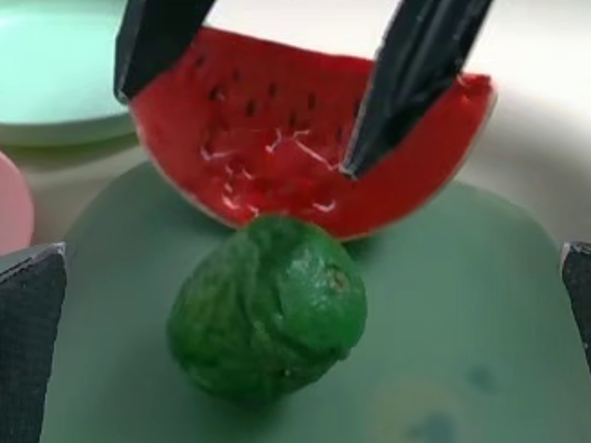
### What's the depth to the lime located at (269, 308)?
20 centimetres.

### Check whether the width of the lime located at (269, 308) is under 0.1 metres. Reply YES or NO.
YES.

